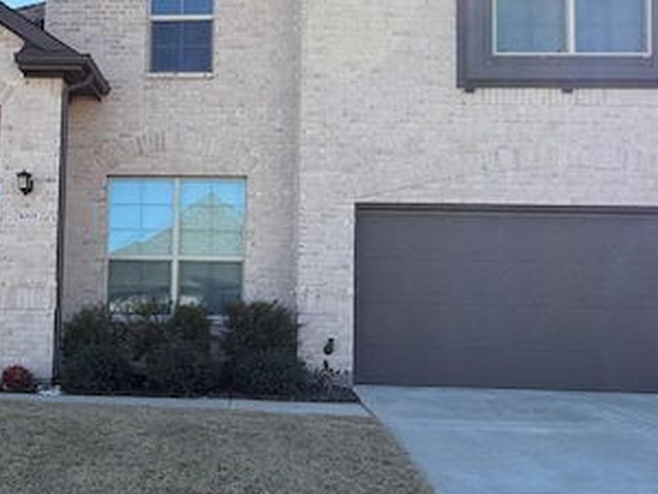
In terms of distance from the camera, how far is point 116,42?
11310 mm

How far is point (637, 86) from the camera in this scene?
1125 cm

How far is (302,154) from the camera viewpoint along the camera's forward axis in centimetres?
1086

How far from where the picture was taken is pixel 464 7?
11.2 metres

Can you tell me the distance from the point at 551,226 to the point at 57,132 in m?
6.46

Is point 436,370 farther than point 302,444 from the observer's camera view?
Yes

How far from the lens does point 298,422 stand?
7.63 meters

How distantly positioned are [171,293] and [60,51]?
3523 millimetres

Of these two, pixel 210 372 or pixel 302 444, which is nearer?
pixel 302 444

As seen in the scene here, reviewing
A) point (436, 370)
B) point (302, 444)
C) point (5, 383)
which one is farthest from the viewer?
point (436, 370)

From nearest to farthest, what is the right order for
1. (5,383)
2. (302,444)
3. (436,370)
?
1. (302,444)
2. (5,383)
3. (436,370)

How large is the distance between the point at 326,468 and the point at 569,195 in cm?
620

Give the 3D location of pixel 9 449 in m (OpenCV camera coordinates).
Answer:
(-2.47, 1.58, 6.07)

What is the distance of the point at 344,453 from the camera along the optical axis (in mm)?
6692

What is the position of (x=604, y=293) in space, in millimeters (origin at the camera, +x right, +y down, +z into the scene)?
(3436, 607, 11272)

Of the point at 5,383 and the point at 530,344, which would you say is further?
the point at 530,344

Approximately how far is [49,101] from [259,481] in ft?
20.6

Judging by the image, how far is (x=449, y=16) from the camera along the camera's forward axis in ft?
36.8

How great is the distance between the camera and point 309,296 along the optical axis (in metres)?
10.7

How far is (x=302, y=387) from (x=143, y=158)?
394cm

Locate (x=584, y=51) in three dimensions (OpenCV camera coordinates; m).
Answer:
(3.19, -2.50, 11.32)

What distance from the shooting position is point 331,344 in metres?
10.6

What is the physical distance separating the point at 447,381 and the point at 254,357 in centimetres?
274
